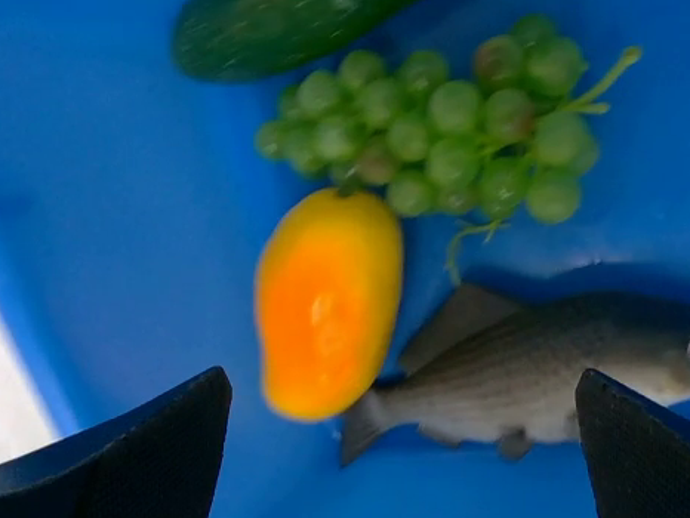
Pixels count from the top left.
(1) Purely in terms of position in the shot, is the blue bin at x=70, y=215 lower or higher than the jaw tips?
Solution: higher
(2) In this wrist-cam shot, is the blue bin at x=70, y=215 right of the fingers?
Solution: no
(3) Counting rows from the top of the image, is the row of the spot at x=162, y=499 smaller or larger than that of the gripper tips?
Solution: larger
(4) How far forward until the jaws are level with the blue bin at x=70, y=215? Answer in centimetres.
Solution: 9.5
